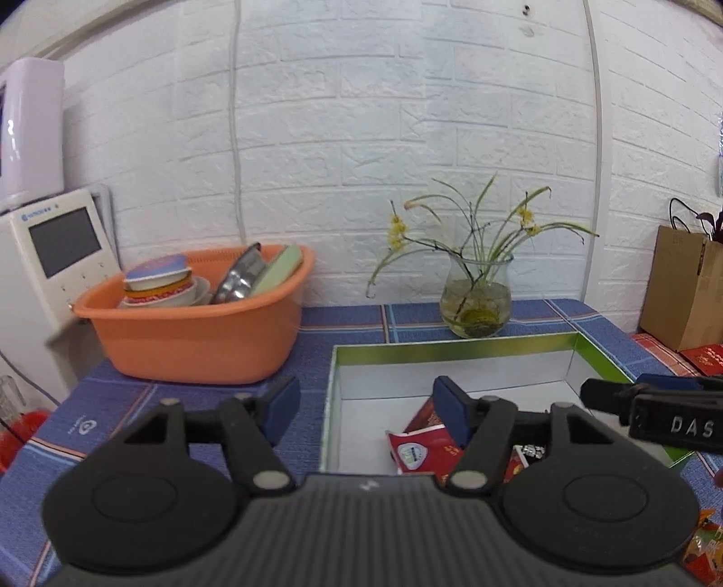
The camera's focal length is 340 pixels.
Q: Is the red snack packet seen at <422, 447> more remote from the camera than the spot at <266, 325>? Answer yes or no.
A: no
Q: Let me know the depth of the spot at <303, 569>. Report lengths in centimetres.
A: 3.8 cm
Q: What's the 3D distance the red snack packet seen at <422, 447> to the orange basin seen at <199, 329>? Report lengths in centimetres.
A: 24.7 cm
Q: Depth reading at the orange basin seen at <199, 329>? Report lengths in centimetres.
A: 31.7 cm
